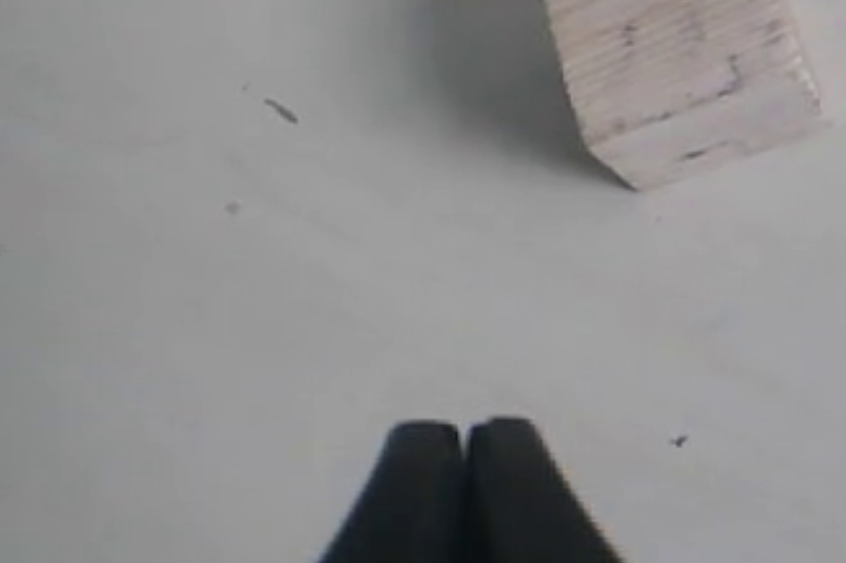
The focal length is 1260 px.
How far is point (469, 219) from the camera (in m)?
0.347
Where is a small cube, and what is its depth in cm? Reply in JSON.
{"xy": [672, 26], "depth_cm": 28.3}
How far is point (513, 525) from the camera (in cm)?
9.5
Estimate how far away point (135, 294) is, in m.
0.386
